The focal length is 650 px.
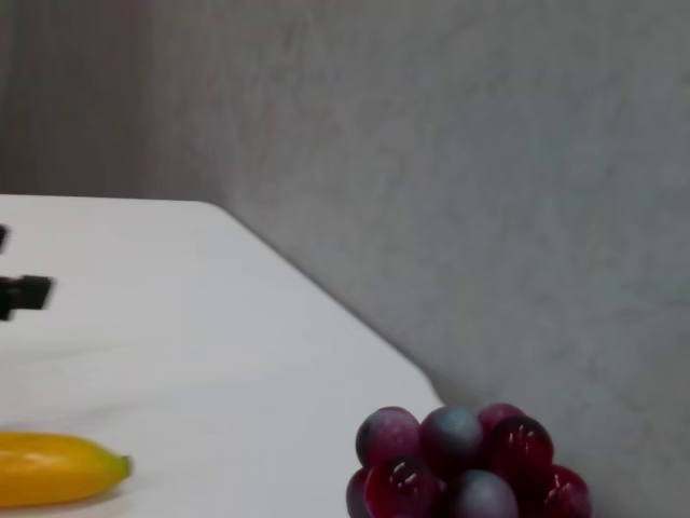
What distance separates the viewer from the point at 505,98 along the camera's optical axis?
0.586m

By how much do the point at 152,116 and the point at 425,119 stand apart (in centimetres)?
50.3

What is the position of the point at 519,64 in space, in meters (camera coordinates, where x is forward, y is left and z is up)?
(0.575, -0.146, 0.172)

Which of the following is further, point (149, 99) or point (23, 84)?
point (23, 84)

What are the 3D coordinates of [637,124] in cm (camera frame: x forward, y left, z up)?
(51.4, -22.2, 10.6)

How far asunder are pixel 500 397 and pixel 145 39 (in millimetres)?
730

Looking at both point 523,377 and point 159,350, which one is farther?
point 523,377

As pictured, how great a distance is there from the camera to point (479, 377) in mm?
634

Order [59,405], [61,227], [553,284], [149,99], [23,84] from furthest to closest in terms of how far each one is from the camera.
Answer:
1. [23,84]
2. [149,99]
3. [61,227]
4. [553,284]
5. [59,405]

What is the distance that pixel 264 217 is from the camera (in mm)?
828

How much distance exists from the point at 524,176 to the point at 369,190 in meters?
0.183

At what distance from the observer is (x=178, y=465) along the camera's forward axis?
1.418ft

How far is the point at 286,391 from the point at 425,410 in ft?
0.443

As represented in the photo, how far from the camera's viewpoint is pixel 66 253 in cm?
62.4

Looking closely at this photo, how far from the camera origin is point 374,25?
0.681 metres

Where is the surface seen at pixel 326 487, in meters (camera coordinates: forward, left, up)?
(0.464, 0.018, -0.160)

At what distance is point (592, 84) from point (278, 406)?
14.32 inches

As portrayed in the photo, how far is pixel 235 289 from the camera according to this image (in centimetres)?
67.9

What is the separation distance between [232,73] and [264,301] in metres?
0.333

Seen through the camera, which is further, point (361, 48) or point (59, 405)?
point (361, 48)

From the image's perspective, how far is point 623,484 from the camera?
55.6 cm

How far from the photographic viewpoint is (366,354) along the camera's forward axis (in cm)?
65.6

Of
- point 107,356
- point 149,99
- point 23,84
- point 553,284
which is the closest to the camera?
point 107,356
